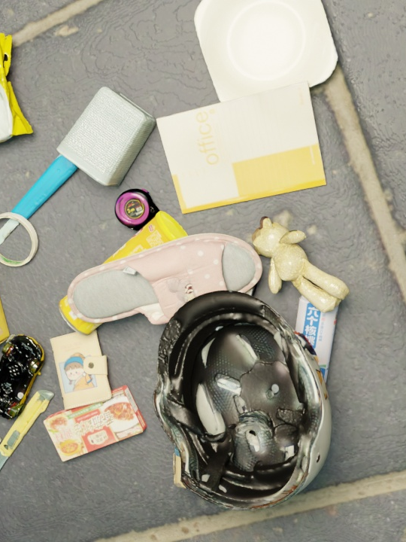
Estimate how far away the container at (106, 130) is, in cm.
97.8
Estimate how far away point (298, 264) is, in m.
0.89
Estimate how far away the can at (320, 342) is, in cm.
96.0
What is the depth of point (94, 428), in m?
1.08
